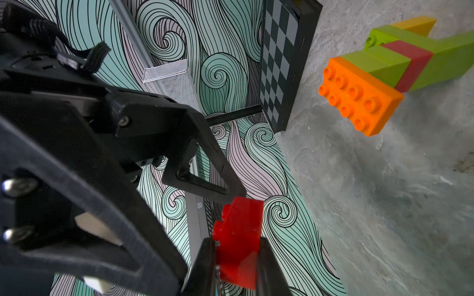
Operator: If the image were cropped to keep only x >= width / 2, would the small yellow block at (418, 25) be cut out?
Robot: No.
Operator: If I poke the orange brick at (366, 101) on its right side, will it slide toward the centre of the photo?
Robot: Yes.
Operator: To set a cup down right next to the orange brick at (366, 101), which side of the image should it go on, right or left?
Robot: Right.
